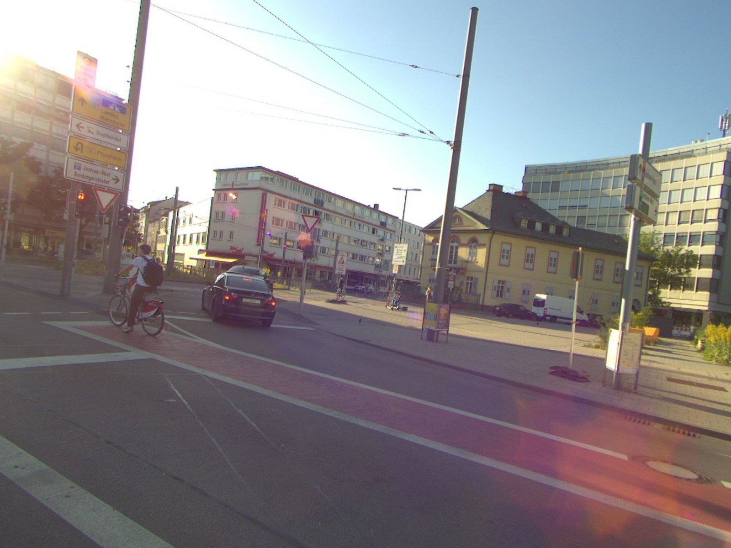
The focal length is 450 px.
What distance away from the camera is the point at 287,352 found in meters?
9.49

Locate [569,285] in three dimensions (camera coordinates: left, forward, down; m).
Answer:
(-24.58, 56.28, 1.41)

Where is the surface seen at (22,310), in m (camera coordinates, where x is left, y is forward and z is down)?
(7.69, 9.64, 0.79)

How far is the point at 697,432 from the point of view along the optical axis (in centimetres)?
780

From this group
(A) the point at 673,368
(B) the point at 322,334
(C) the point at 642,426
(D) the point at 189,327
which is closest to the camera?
(C) the point at 642,426

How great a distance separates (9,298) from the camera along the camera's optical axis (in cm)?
1129

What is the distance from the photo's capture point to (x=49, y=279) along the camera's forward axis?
732 inches

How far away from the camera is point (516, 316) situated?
43.0 meters

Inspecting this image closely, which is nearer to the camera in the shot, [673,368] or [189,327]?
[189,327]

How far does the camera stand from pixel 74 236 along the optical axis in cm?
4959

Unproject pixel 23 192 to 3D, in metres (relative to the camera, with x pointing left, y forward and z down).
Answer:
(33.21, 42.01, -7.59)

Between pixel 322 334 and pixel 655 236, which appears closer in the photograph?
pixel 322 334

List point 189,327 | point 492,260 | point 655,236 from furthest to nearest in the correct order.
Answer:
point 655,236, point 492,260, point 189,327

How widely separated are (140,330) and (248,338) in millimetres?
2425

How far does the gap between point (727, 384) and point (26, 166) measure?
171 feet

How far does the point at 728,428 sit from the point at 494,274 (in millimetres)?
44891

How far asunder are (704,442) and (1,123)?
194 ft

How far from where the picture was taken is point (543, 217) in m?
59.0

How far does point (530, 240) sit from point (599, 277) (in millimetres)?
11395

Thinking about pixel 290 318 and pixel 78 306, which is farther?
pixel 290 318

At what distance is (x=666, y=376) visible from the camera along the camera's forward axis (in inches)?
531

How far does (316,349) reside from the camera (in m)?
10.6

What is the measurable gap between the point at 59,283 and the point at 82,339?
12.3 meters
